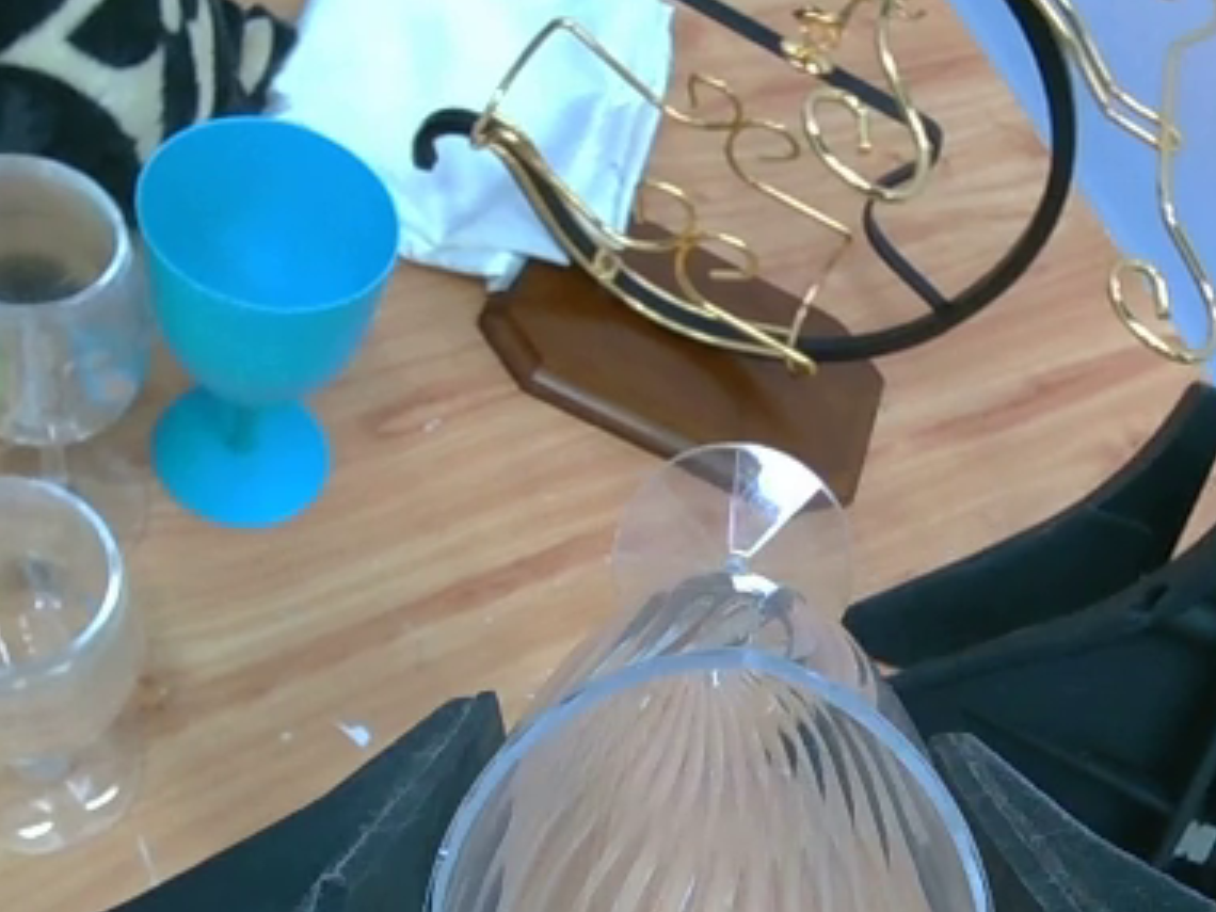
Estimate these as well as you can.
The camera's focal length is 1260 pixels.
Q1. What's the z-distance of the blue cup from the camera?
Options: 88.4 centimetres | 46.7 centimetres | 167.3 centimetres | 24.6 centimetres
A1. 46.7 centimetres

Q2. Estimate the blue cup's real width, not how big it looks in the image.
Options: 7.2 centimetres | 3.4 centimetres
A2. 7.2 centimetres

